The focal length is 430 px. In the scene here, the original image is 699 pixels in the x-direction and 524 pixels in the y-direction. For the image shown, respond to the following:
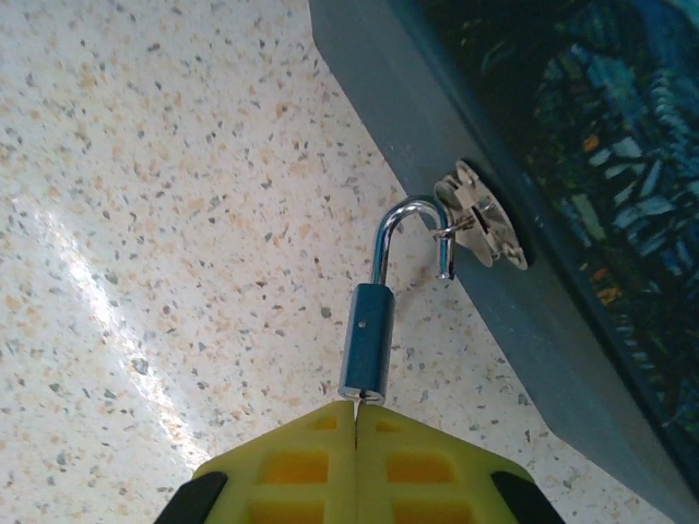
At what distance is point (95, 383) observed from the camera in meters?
0.137

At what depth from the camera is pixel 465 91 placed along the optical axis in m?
0.067

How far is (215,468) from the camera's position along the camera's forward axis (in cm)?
6.5

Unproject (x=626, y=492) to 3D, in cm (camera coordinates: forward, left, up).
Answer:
(14.1, -9.2, -7.5)

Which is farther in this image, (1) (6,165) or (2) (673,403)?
(1) (6,165)

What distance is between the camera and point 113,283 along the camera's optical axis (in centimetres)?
13.8

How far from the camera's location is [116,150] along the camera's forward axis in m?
0.139

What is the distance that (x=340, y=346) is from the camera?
0.140 m

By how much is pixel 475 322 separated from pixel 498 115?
0.286 feet

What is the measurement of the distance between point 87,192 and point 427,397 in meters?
0.130

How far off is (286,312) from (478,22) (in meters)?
0.099

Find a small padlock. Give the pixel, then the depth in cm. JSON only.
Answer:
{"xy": [366, 338], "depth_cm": 9.3}

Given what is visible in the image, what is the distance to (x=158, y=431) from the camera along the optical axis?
137 mm

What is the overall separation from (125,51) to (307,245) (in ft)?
0.289

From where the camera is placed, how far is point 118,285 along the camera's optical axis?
138 millimetres

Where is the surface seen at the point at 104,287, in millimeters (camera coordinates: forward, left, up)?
(138, 80, -7)

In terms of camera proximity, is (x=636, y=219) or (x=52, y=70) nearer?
(x=636, y=219)

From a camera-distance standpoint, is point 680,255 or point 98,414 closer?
point 680,255
